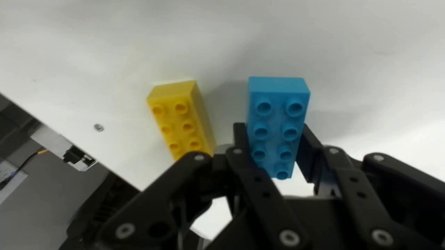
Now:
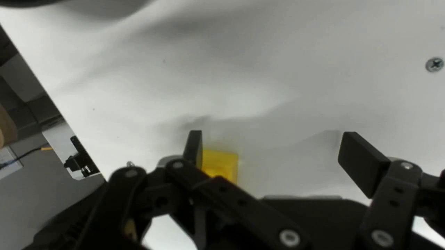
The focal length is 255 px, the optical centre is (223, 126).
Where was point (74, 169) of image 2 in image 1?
[75, 161]
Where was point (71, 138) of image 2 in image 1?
hidden
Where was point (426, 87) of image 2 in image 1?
out of view
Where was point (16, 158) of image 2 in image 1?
[17, 169]
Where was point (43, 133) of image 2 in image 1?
[32, 137]
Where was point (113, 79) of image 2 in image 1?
[37, 40]
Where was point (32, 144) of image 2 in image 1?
[27, 151]
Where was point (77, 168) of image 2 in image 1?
[77, 159]
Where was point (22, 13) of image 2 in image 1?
out of view
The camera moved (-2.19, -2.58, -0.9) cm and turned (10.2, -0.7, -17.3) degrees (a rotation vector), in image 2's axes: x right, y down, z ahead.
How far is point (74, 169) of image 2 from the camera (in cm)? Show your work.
In image 1: (75, 161)
Lens distortion: small
Corrected for the turn = (75, 161) rotated by (-10.2, 0.7, 17.3) degrees = (65, 161)
Disparity in x = 65 - 74 = -9 px, too small to triangulate
Depth ≈ 74.7 cm
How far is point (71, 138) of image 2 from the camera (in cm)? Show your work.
In image 1: hidden, so can't triangulate
Depth ≈ 82.0 cm
